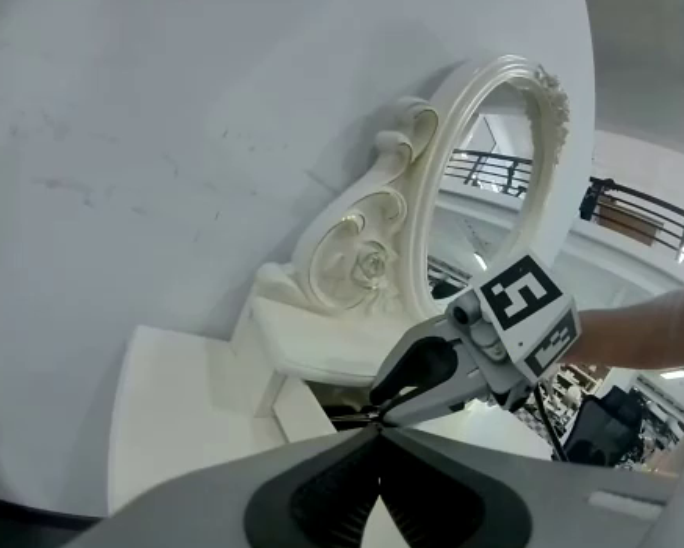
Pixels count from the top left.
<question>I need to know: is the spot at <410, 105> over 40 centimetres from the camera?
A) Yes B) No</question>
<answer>B) No</answer>
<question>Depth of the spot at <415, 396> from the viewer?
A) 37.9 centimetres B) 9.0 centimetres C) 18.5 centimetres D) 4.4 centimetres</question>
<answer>C) 18.5 centimetres</answer>
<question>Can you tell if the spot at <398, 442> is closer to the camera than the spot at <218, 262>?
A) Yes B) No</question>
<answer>A) Yes</answer>
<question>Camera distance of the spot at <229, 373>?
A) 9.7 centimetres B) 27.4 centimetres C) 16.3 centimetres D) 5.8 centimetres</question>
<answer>B) 27.4 centimetres</answer>
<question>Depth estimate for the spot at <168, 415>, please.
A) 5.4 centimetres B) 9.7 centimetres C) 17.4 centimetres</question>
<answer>C) 17.4 centimetres</answer>
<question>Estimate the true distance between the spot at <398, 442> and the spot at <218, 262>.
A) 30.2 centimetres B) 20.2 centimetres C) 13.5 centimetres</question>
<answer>A) 30.2 centimetres</answer>
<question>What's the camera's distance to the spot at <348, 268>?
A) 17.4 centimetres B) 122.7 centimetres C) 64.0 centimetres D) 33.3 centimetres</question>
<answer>D) 33.3 centimetres</answer>
